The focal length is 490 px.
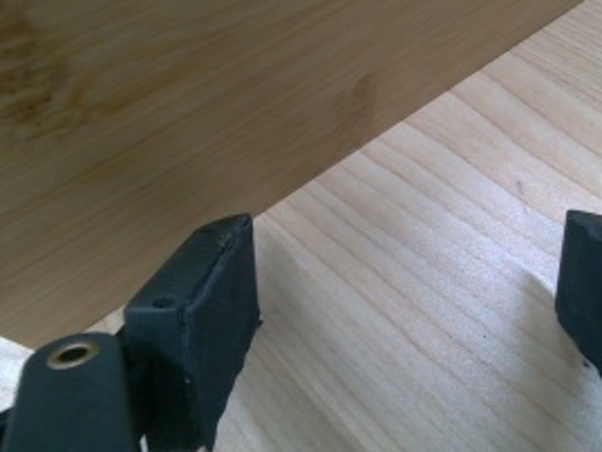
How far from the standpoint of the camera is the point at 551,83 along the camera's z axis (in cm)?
13.0

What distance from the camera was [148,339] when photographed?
0.209 feet

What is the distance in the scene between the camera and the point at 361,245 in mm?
113

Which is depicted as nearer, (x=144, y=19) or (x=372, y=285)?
(x=144, y=19)

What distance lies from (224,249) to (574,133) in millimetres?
98

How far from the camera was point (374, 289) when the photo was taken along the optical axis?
0.352 ft

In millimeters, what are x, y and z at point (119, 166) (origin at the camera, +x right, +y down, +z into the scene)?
(-29, -10, 84)

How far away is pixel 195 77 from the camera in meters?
0.08

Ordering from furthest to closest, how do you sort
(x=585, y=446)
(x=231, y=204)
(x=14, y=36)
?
(x=231, y=204) → (x=585, y=446) → (x=14, y=36)

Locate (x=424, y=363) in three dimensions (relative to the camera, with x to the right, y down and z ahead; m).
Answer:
(0.025, 0.028, 0.098)

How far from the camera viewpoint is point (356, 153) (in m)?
0.13

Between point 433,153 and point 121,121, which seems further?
point 433,153

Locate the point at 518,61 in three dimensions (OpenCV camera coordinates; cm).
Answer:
(6.4, -4.9, 13.5)

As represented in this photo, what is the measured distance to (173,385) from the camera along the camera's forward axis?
65 millimetres

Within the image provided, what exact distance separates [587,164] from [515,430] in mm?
69

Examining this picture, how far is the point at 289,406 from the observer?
0.10 meters

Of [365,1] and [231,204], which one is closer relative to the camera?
[365,1]

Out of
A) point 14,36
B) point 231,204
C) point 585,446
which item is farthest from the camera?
point 231,204

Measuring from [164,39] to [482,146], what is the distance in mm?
84

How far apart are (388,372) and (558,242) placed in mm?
50

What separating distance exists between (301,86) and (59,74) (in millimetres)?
43

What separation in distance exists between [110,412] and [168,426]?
0.01 meters

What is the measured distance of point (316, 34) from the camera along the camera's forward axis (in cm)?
8.8
